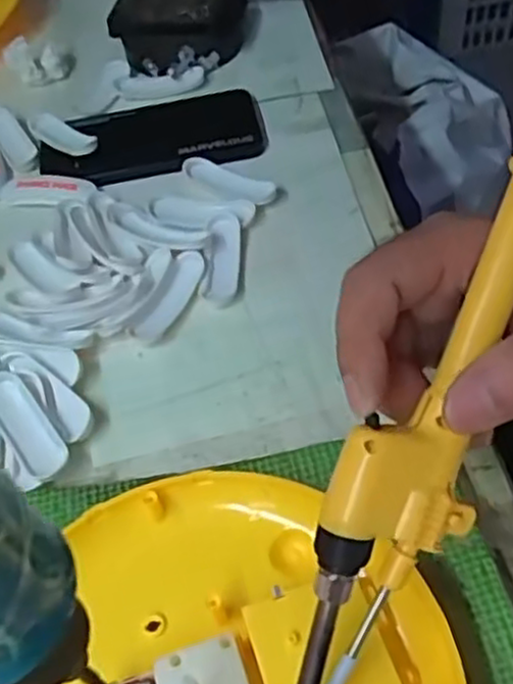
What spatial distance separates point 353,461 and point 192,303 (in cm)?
22.3

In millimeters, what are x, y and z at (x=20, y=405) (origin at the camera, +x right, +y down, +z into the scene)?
(-125, 34, 393)

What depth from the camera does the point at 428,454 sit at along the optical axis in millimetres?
238

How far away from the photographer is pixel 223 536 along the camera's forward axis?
0.321m

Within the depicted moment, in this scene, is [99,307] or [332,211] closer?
[99,307]

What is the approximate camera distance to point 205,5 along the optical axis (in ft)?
1.966

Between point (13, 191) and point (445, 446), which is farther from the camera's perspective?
point (13, 191)

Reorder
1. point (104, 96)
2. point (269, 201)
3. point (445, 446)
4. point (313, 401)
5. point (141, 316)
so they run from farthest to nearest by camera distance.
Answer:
1. point (104, 96)
2. point (269, 201)
3. point (141, 316)
4. point (313, 401)
5. point (445, 446)

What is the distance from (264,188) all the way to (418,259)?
0.883ft

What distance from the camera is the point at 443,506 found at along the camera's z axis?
9.39 inches

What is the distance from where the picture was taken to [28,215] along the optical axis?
1.667 feet

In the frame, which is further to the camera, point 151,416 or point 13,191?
point 13,191

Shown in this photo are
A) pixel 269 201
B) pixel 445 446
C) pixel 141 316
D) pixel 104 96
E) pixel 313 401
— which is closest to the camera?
pixel 445 446

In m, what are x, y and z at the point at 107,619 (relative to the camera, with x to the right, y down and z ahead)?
(-0.061, 0.115, 0.302)

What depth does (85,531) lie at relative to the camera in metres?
0.315

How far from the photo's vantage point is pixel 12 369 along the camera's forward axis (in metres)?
0.408

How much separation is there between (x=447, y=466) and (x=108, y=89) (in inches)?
18.11

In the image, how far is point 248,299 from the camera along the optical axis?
44.0 centimetres

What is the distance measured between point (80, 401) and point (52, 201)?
0.175 metres

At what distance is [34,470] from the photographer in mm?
369

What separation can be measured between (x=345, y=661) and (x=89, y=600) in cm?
11.3

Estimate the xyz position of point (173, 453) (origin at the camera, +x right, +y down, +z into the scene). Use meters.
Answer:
(-0.043, 0.059, 0.384)

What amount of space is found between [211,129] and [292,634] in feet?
1.221
